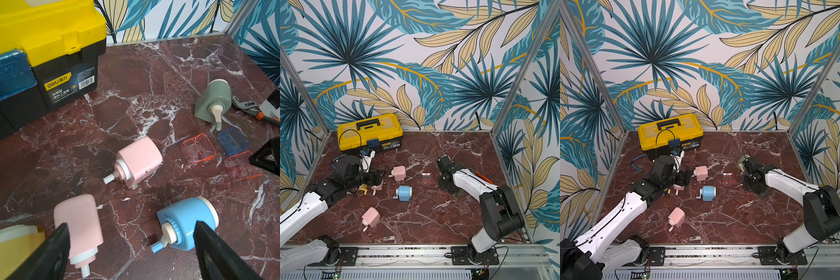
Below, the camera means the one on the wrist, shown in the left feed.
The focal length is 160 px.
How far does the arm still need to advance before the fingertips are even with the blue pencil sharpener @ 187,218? 8.9 centimetres or so.
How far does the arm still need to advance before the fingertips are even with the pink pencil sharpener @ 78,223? 7.2 centimetres or so.
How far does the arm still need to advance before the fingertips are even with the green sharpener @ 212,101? 29.8 centimetres or so.
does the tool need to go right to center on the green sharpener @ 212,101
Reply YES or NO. YES
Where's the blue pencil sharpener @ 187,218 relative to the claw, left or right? Right.
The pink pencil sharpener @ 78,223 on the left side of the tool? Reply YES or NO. YES
